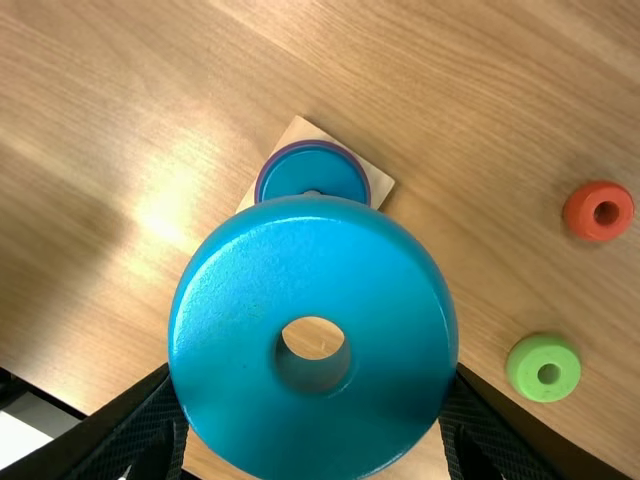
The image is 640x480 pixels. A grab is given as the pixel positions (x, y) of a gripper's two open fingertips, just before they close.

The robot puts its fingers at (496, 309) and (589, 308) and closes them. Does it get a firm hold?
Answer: No

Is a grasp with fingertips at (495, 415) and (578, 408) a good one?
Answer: No

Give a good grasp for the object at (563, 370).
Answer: [[502, 394], [573, 331]]

